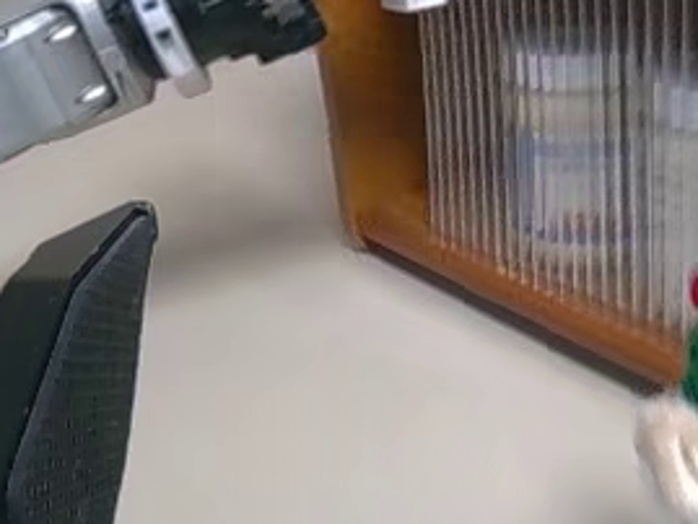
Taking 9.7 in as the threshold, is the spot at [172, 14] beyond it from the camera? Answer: Yep.
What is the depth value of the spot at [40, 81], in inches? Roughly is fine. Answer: The spot at [40, 81] sits about 14 in away.
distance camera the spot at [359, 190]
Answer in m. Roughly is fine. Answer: That's 0.49 m.
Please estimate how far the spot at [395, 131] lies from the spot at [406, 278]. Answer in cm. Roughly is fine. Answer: That's roughly 7 cm.
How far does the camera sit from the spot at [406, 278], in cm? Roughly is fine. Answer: I'd estimate 49 cm.
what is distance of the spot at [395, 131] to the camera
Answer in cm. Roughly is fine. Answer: The spot at [395, 131] sits about 49 cm away.
